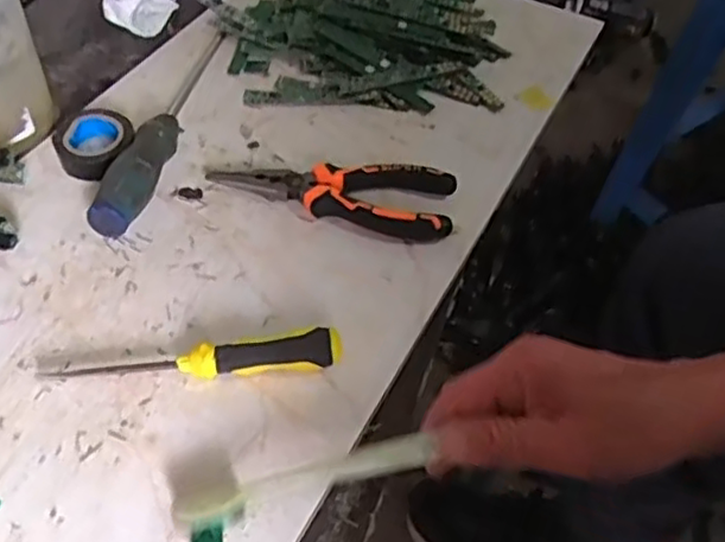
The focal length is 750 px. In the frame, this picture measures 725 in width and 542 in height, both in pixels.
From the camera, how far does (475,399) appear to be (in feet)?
1.14

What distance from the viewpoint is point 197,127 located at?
20.68 inches

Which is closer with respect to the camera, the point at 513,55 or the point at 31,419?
the point at 31,419

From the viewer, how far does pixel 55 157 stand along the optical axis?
0.49 meters

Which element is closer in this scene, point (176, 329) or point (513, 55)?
point (176, 329)

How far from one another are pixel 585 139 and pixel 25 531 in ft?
3.28

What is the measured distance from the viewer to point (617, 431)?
12.73 inches

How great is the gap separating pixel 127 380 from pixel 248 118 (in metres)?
0.22

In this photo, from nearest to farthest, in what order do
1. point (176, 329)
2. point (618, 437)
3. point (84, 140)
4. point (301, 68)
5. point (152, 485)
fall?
point (618, 437)
point (152, 485)
point (176, 329)
point (84, 140)
point (301, 68)

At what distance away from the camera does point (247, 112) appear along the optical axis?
1.765 feet

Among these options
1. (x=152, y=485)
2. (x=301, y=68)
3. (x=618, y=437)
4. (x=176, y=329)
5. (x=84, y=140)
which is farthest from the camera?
(x=301, y=68)

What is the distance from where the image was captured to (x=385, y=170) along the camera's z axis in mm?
485

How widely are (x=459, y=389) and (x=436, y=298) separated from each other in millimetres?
92

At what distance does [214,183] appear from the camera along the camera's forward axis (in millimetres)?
486

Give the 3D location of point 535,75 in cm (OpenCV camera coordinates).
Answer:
(13.2, -14.9, 57.3)

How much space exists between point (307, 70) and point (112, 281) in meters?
0.23

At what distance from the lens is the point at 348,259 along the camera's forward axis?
458 mm

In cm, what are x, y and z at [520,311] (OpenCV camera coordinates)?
(18.7, 4.8, 89.0)

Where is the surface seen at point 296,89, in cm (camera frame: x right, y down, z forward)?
(-4.9, -13.4, 54.9)

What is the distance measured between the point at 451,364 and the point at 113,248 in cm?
54.7

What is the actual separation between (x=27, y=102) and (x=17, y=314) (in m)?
0.17

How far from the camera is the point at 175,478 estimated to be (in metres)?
0.36

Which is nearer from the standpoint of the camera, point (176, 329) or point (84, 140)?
point (176, 329)
